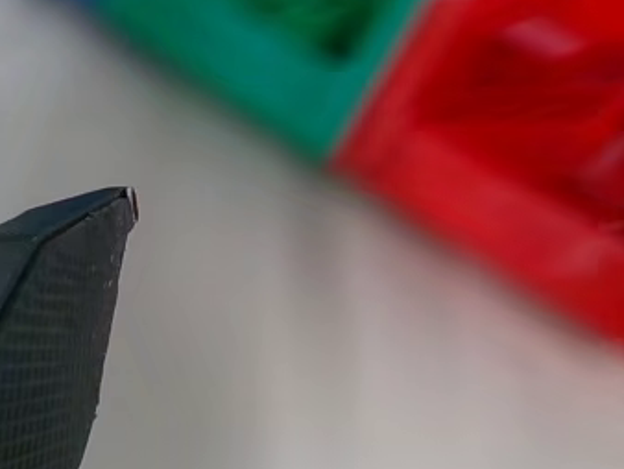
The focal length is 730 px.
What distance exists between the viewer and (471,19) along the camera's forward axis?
0.795 feet

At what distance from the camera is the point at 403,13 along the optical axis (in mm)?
238

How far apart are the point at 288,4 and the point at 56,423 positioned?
0.28 metres

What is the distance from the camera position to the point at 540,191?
0.23 meters

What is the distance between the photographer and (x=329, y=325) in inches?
9.32

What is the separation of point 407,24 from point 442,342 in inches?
4.11

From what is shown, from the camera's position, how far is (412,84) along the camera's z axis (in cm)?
23.6

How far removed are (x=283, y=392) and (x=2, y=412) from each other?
0.511ft

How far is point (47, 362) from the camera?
0.248 feet

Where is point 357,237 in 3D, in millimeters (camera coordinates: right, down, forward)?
(17, 1, 264)

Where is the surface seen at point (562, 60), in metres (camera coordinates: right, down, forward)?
(0.090, -0.062, 0.252)

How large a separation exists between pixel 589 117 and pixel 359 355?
109 millimetres

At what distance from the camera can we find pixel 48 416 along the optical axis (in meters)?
0.08

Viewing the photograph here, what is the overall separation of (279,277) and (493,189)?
0.08m

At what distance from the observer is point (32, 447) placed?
0.239ft

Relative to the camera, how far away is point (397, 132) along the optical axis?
239 mm

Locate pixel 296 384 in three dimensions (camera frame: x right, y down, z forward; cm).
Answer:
(-0.4, 4.4, 22.1)
